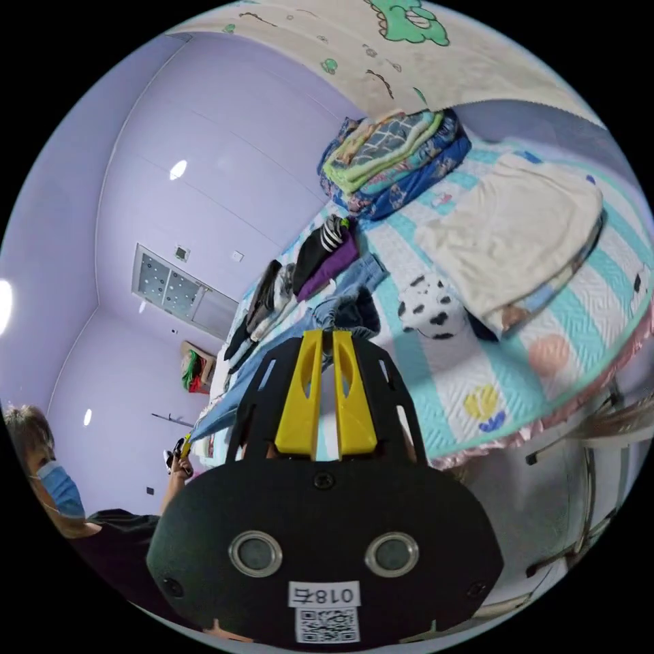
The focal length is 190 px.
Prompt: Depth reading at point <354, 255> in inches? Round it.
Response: 22

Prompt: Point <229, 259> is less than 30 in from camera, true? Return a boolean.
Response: False

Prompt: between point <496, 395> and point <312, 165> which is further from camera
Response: point <312, 165>

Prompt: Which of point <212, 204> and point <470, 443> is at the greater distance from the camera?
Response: point <212, 204>

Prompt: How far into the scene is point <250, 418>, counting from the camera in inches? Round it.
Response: 3

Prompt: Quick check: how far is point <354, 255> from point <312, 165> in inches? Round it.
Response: 41

